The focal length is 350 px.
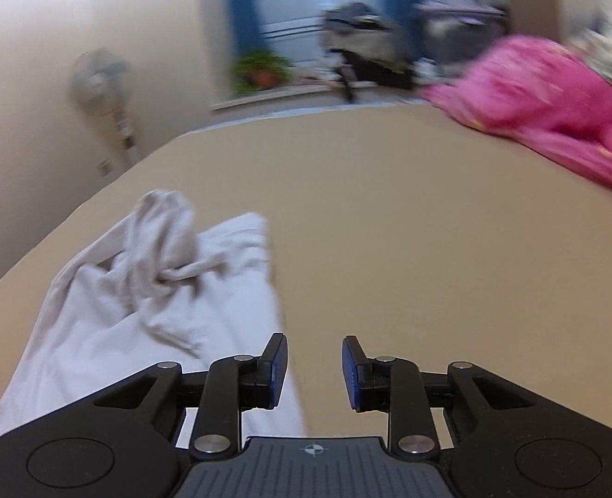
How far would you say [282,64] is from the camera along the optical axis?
7.294 ft

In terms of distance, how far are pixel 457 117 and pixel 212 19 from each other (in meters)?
1.85

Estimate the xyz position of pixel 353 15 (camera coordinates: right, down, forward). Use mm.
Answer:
(301, -1530, 1891)

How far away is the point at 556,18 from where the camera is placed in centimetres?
138.2

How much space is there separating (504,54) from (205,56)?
5.605ft

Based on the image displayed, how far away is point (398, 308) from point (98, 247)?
415mm

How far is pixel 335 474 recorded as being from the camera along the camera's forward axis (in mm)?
50

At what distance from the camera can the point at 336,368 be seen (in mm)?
321

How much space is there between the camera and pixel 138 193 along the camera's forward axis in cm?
91.0

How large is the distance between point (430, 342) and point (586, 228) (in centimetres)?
39.7

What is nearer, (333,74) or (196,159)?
(196,159)

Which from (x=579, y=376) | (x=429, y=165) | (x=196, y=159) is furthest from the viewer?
(x=196, y=159)

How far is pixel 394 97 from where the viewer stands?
1867 millimetres

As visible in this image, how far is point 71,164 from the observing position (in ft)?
5.78

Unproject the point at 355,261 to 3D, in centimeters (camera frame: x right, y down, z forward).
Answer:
(6.7, 1.7, 47.4)

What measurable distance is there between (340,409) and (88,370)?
0.27 m

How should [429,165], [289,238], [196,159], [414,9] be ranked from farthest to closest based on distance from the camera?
[414,9], [196,159], [429,165], [289,238]

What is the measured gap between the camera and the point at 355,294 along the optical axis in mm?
413

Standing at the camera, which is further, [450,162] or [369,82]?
[369,82]

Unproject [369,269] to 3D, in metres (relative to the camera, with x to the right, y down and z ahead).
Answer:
(0.083, 0.027, 0.453)

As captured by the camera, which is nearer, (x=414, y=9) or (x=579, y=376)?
(x=579, y=376)

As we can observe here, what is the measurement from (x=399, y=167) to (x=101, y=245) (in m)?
0.62

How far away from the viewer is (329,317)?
0.39 meters
